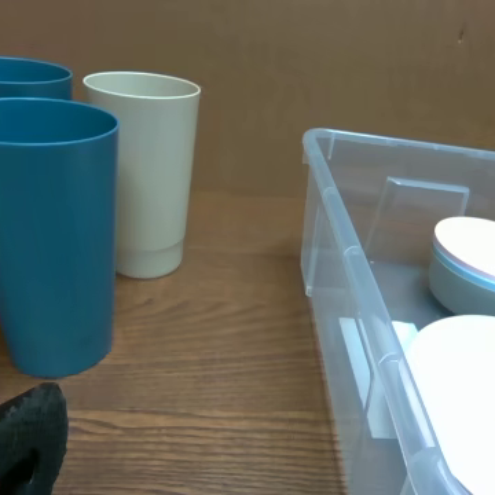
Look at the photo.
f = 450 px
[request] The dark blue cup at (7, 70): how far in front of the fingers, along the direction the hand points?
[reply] In the pointing direction, the distance still to close between the jaws and the dark blue cup at (7, 70) is 31.5 centimeters.
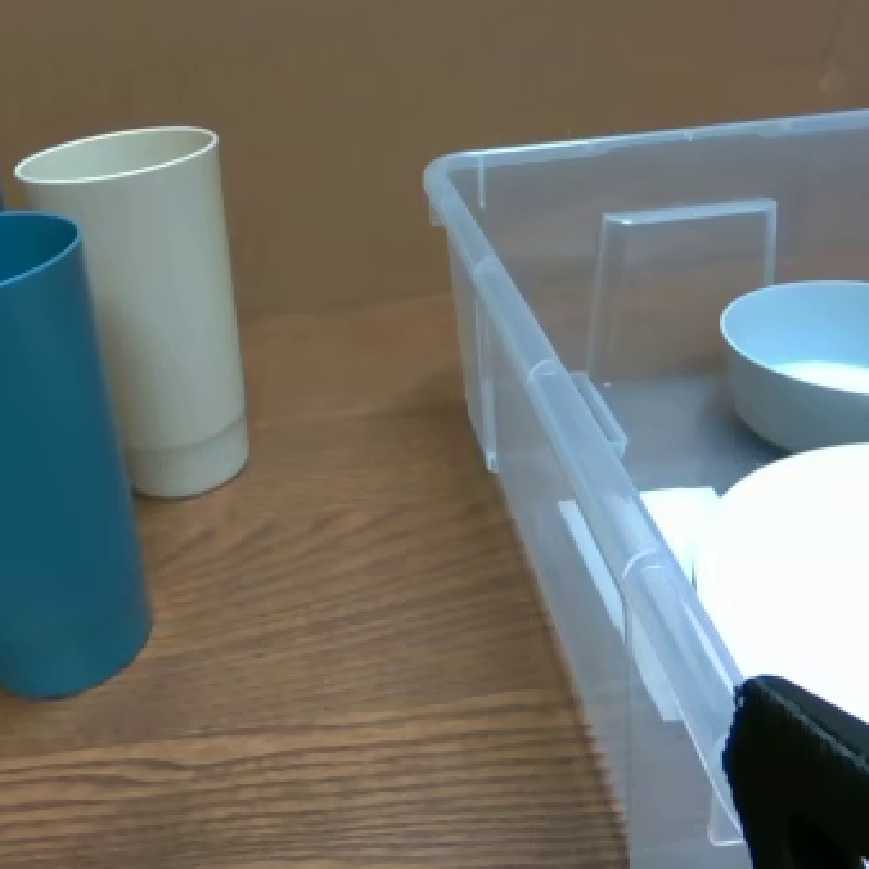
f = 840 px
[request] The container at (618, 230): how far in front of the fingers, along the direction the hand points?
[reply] In the pointing direction, the distance still to close between the jaws and the container at (618, 230) is 36.2 centimeters.
